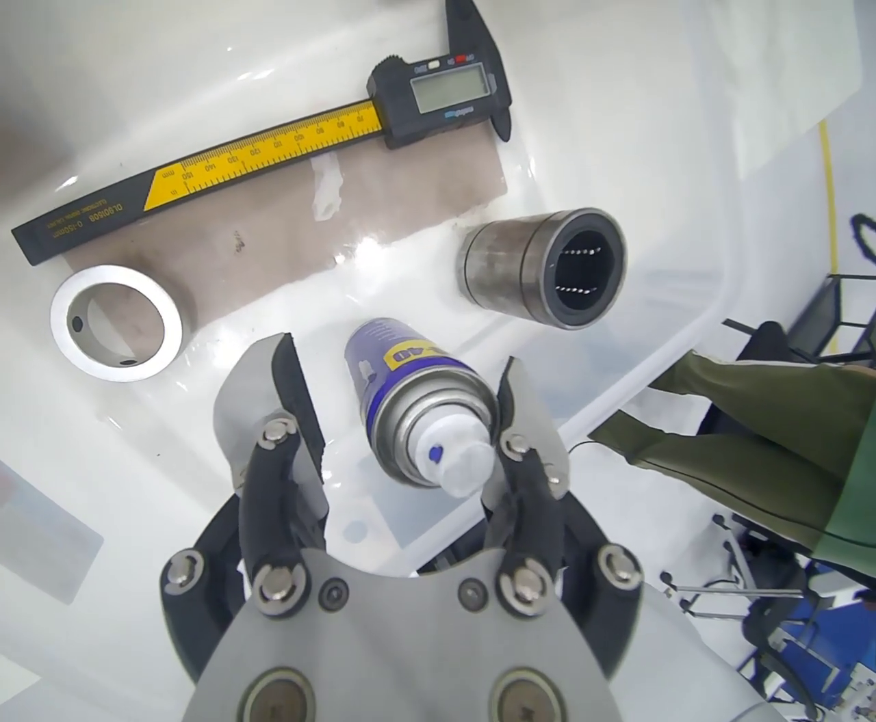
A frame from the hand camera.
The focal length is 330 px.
Checking the dark steel cylindrical linear bearing against the blue-and-yellow spray can, the one with less depth is the blue-and-yellow spray can.
To grasp the dark steel cylindrical linear bearing, the gripper must open about 4.9 cm.
Judging from the image, the dark steel cylindrical linear bearing is about 8.4 cm long.
The camera is separated from the black-and-yellow digital caliper by 14.0 cm.
